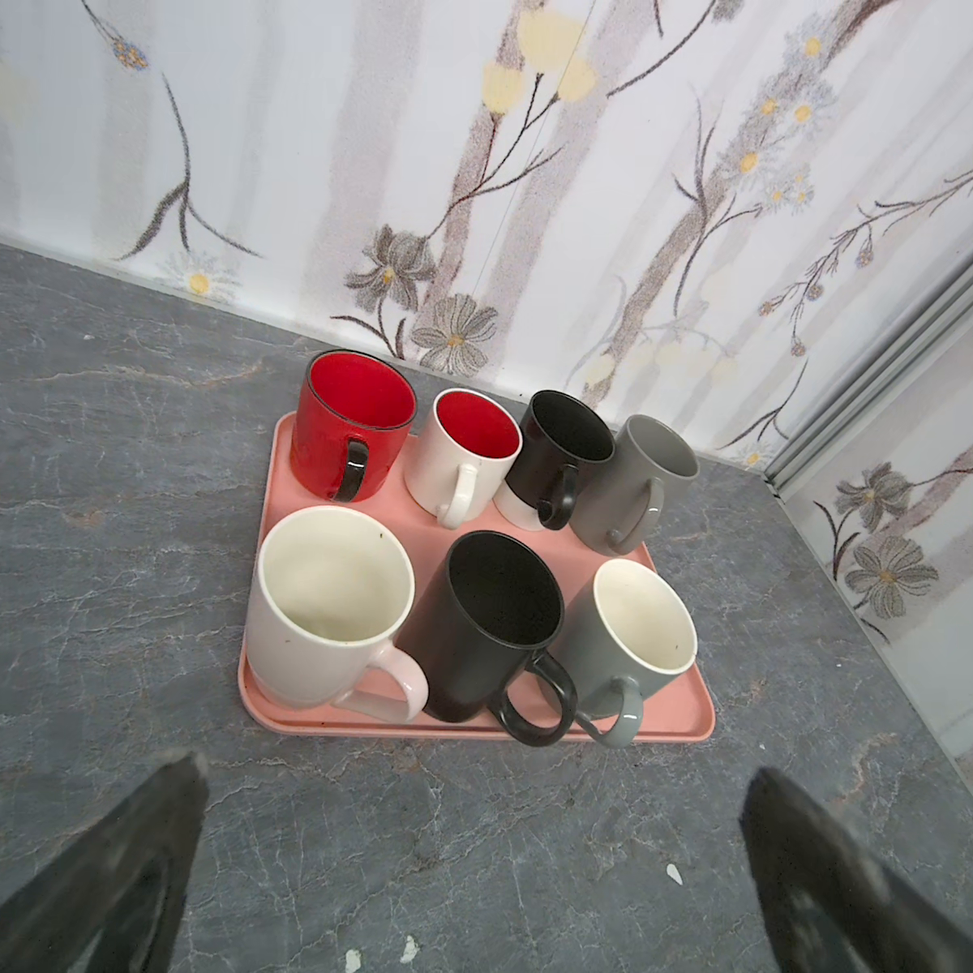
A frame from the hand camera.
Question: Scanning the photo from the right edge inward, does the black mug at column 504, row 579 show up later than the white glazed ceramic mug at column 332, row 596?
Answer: No.

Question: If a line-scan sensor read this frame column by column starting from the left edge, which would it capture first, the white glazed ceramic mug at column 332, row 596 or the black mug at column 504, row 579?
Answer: The white glazed ceramic mug.

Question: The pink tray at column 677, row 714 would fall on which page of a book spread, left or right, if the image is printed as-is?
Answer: Right.

